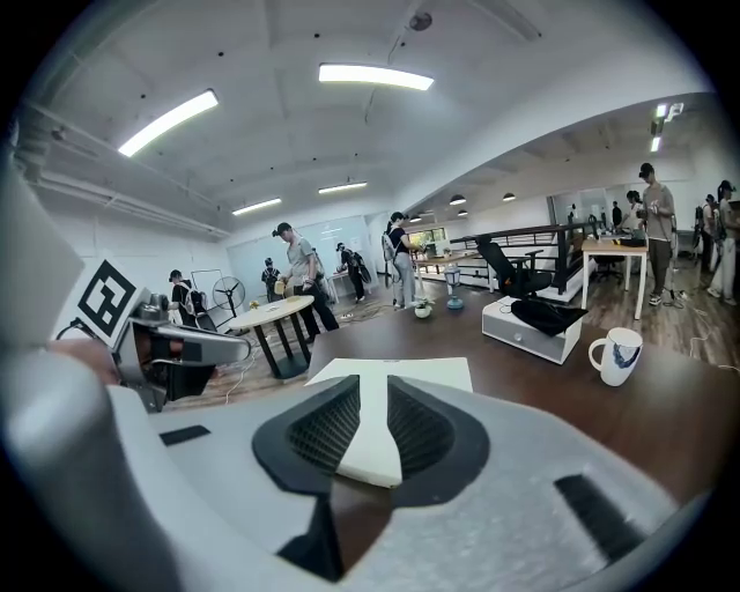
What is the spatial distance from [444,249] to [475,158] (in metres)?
1.672

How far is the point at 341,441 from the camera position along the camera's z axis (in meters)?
0.081

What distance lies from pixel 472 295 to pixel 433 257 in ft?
7.115

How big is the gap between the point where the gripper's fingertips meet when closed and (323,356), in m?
0.536

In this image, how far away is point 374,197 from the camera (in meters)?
5.123

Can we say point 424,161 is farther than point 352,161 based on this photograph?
No

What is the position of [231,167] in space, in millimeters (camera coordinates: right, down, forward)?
(-3245, -2874, 2860)

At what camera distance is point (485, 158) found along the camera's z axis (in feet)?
6.783

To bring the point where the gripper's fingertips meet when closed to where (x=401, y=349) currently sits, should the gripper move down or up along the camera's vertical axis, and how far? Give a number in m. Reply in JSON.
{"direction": "down", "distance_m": 0.133}

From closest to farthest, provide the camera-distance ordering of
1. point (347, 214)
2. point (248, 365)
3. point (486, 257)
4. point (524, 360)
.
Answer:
1. point (524, 360)
2. point (486, 257)
3. point (248, 365)
4. point (347, 214)

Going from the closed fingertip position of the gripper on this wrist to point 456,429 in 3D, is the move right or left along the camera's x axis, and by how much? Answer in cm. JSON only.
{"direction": "right", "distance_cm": 3.9}

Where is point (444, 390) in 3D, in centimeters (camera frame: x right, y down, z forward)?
(3.7, 5.1, 7.9)

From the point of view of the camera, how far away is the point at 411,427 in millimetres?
76

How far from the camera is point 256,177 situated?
11.878 feet

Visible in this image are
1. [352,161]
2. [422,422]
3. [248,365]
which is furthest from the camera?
[352,161]

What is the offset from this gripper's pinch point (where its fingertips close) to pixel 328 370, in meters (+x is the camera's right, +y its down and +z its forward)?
(-0.099, 0.144, 0.294)

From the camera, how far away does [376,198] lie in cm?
515.1

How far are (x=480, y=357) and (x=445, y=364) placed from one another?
5.55 inches

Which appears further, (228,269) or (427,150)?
(228,269)

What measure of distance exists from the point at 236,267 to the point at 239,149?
332.8 centimetres

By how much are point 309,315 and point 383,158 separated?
15.312 feet

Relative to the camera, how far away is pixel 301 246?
7.193 feet

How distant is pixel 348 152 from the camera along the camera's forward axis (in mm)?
3729

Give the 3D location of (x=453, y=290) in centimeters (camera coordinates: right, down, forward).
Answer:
(36.8, 0.0, 73.8)

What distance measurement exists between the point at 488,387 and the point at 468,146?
3.543 meters

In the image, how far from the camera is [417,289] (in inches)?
123.22

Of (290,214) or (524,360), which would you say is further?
(290,214)
